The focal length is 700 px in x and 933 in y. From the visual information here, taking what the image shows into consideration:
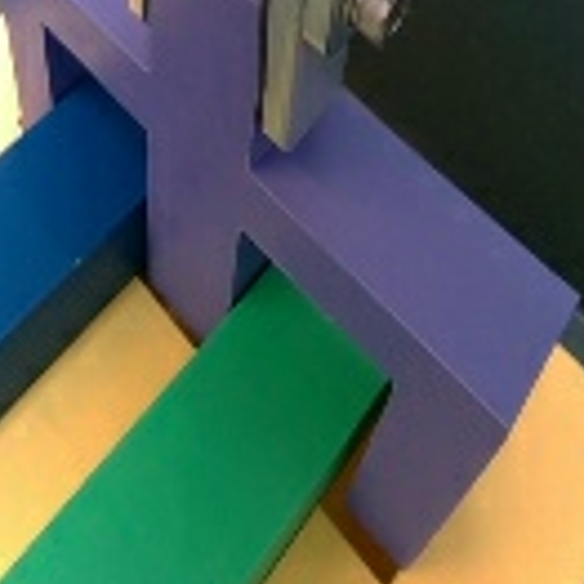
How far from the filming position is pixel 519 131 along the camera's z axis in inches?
11.16

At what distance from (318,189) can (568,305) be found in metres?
0.052

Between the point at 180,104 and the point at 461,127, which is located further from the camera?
the point at 461,127

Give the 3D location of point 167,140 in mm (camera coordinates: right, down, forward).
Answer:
(-30, -27, 163)

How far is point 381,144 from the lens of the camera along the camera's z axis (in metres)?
0.156

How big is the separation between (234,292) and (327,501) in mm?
54

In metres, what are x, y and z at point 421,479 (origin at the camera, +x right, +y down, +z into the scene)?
(0.027, 0.030, 0.161)

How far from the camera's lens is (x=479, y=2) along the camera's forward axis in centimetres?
27.3

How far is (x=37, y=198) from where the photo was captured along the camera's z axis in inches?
7.25

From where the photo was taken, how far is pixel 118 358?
0.656 feet

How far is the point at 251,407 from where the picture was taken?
173 millimetres

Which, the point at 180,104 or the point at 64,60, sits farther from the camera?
the point at 64,60

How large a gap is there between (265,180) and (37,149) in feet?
0.263

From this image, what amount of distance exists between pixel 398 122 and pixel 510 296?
17.8 centimetres

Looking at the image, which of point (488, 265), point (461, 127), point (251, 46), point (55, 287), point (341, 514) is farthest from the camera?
point (461, 127)

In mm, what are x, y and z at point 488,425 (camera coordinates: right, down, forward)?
(35, 18, 136)

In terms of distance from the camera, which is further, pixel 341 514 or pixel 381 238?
pixel 341 514

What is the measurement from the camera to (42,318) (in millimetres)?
179

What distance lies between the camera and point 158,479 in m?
0.163

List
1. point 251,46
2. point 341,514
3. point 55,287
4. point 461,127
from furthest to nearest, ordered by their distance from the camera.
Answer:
point 461,127, point 341,514, point 55,287, point 251,46

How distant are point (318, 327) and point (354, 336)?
0.110 feet

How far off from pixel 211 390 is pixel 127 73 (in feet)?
0.201

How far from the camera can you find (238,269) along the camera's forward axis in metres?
0.174
